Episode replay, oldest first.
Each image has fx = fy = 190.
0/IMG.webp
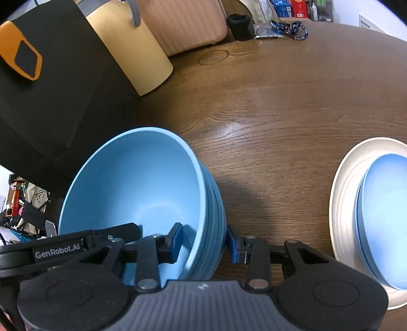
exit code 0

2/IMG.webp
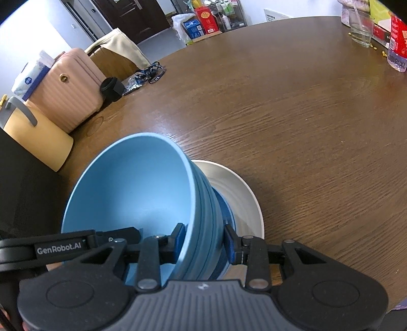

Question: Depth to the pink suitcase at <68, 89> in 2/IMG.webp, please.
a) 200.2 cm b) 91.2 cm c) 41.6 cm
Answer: c)

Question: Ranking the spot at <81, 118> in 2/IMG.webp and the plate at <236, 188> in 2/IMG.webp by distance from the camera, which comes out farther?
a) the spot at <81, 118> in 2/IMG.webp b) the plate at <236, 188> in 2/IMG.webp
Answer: a)

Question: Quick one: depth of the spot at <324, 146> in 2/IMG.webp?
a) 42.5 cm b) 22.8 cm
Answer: b)

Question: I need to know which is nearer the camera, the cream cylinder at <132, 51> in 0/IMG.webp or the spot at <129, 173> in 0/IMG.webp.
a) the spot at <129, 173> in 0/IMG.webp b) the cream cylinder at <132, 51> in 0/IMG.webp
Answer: a)

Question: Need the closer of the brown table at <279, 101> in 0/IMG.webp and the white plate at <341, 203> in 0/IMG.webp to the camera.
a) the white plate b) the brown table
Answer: a)

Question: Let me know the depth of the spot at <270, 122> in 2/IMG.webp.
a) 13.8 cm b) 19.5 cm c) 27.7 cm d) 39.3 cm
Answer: c)

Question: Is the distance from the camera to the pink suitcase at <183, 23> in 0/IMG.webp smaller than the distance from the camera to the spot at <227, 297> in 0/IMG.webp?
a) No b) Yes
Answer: a)

